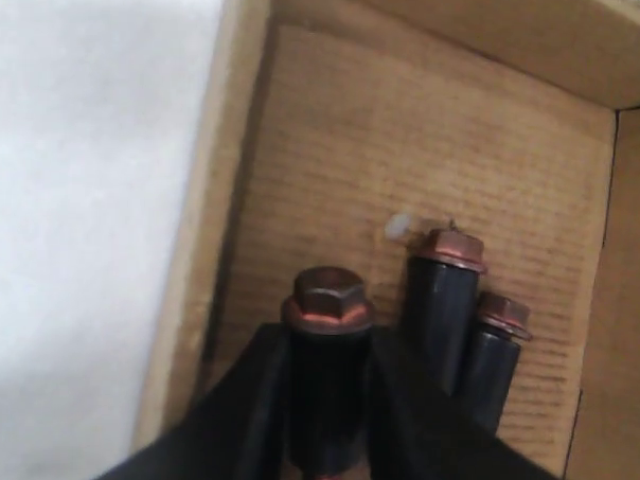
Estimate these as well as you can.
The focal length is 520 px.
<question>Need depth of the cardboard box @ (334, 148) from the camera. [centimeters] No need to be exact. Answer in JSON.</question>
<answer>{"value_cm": 14}</answer>
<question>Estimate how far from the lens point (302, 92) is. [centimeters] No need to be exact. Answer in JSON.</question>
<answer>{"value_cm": 14}</answer>
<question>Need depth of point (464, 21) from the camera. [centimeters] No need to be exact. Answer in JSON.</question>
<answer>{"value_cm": 14}</answer>
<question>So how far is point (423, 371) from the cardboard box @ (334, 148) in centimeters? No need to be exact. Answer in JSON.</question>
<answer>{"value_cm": 7}</answer>
